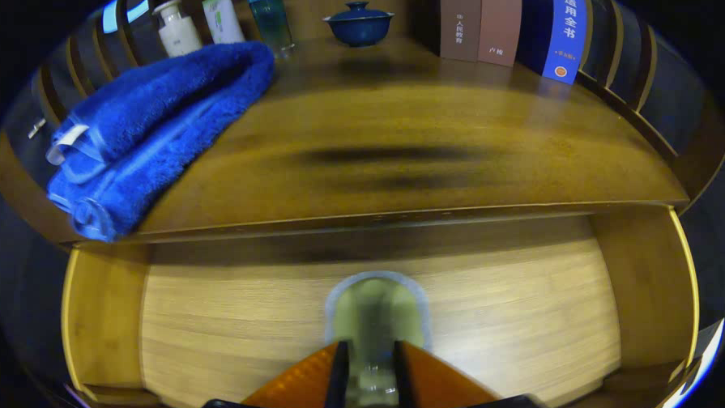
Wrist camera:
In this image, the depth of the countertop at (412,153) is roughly 11 centimeters.
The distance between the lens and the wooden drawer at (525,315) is 16 centimeters.
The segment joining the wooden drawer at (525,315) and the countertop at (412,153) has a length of 16 centimeters.
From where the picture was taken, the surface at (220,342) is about 17 centimeters away.
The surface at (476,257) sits 19 centimeters from the camera.
